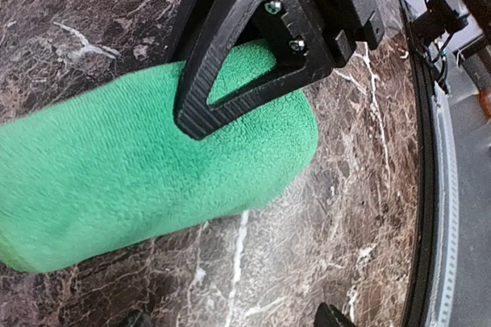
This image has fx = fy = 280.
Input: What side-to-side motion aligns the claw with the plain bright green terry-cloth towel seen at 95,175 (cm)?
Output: 4.7cm to the left.
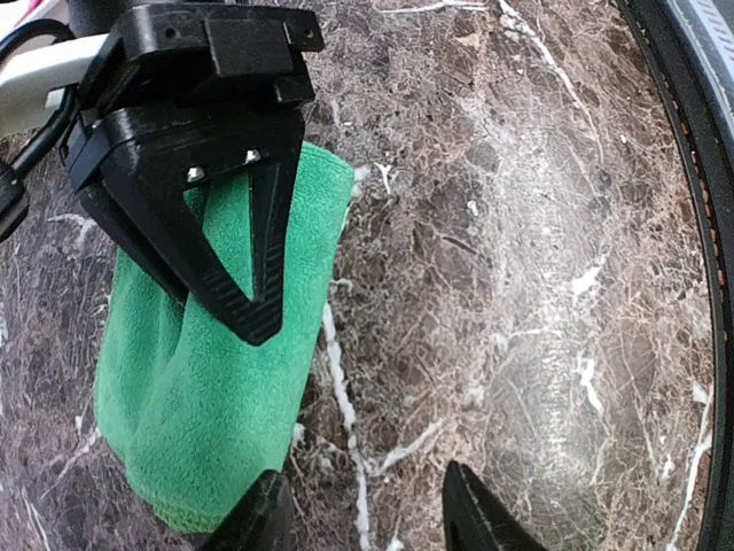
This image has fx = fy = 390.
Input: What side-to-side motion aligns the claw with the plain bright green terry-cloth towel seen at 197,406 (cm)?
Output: 5.5cm to the left.
